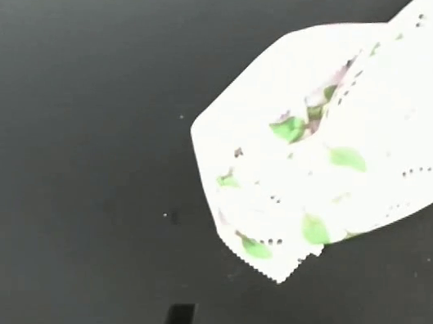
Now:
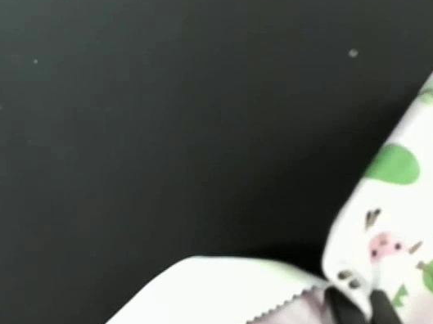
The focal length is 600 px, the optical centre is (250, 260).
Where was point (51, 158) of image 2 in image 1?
out of view
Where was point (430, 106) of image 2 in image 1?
out of view
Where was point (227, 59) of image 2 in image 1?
out of view
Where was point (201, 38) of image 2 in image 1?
out of view
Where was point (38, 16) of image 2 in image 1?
out of view
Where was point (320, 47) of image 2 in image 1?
out of view
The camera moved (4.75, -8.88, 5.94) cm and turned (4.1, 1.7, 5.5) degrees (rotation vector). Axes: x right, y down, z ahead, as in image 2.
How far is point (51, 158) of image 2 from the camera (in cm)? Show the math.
In image 1: out of view, so can't triangulate
Depth by eye ≈ 20.3 cm
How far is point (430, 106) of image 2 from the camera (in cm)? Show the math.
In image 1: out of view, so can't triangulate
Depth by eye ≈ 17.0 cm
